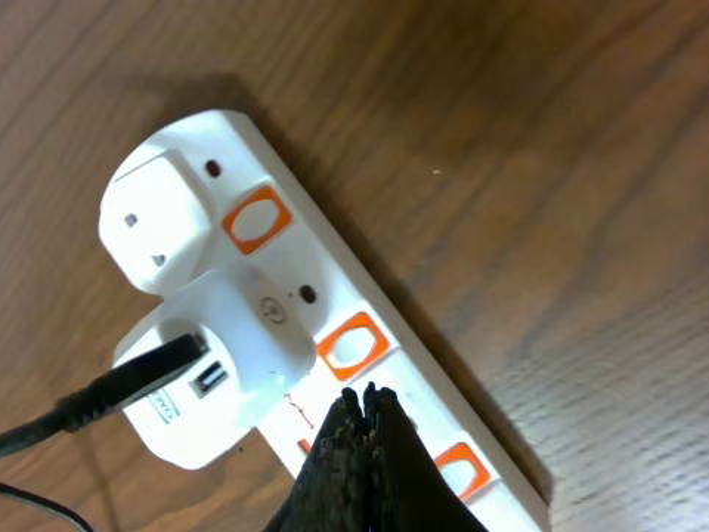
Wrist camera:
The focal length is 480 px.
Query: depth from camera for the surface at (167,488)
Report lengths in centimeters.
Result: ~24.0 cm
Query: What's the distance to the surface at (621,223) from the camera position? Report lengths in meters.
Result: ~0.146 m
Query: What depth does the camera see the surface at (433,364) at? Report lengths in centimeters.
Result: ~16.9 cm
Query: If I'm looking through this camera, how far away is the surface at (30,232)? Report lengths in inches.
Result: ~9.3 in
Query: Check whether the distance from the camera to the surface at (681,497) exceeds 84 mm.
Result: yes
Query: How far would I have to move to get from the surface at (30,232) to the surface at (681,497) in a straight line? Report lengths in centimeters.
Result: ~29.6 cm
